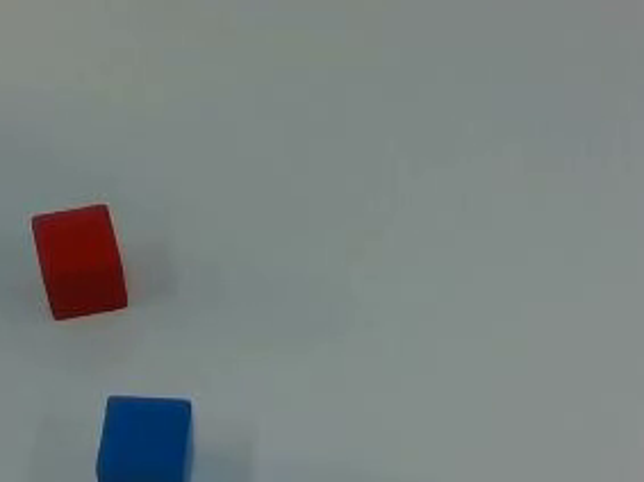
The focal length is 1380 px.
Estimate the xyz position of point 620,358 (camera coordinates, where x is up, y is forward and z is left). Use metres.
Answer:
(-0.042, 0.504, -0.106)

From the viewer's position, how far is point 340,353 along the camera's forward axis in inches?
19.81

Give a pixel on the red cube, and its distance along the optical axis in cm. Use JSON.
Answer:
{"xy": [76, 258], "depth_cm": 49.7}

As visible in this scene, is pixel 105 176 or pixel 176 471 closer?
pixel 176 471

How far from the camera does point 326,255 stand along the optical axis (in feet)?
1.76

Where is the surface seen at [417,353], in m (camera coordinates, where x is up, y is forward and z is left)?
(-0.041, 0.504, -0.035)

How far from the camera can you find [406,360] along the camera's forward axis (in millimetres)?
501

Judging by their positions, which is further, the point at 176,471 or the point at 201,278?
the point at 201,278

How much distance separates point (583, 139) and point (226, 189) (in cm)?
15.0

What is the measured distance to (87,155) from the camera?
1.888 ft

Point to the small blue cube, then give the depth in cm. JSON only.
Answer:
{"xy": [144, 451], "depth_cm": 43.8}

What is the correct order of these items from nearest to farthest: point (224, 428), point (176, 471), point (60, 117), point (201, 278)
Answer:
point (176, 471), point (224, 428), point (201, 278), point (60, 117)

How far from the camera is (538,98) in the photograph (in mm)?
605

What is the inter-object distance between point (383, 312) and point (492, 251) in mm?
54

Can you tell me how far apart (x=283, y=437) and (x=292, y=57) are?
0.687ft

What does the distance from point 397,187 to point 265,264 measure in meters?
0.07

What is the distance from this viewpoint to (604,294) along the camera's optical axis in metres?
0.53

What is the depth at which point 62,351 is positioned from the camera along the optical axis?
50.1cm

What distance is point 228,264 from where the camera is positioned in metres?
0.53
